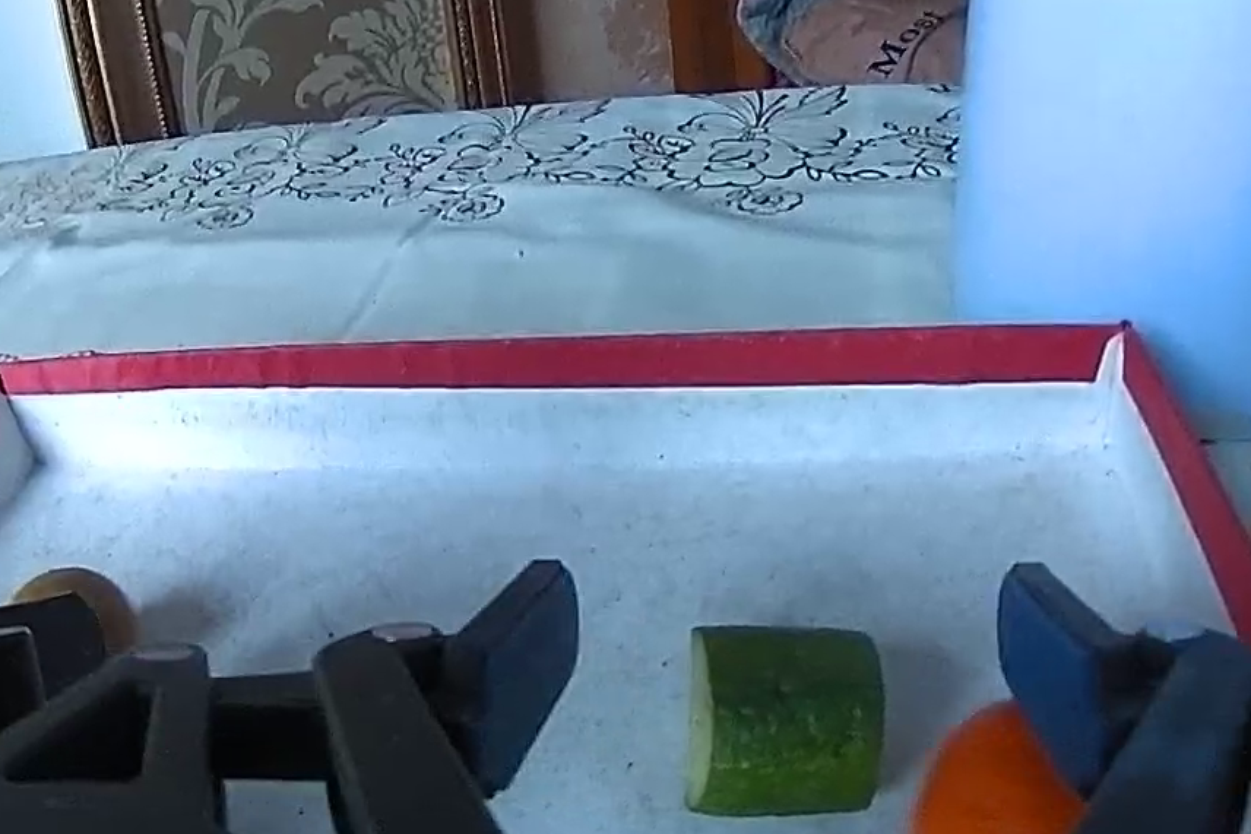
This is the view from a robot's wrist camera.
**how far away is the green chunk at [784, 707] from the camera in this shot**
15.9 cm

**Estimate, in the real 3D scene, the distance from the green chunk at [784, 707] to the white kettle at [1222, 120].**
17.5 cm

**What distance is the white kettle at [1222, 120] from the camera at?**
24.7 cm

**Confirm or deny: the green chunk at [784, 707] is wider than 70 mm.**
No

